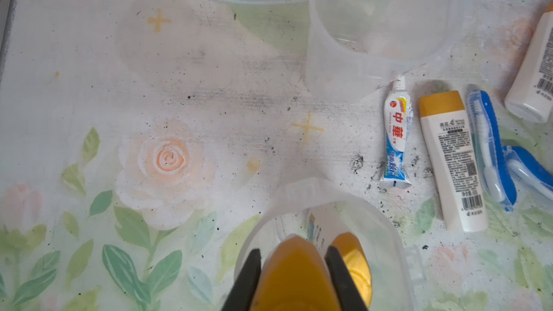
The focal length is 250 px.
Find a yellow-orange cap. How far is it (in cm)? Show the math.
Location: (445, 102)
Edges: (419, 107), (461, 99)
Size in the image = sqrt((461 - 419)^2 + (107 - 99)^2) = 43 px
True size: about 3.8 cm
Distance from the camera = focal length * true size / size in the image = 250 * 3.8 / 43 = 22.1 cm
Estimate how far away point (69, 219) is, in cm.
24.0
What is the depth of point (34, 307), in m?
0.231
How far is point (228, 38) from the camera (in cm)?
26.1
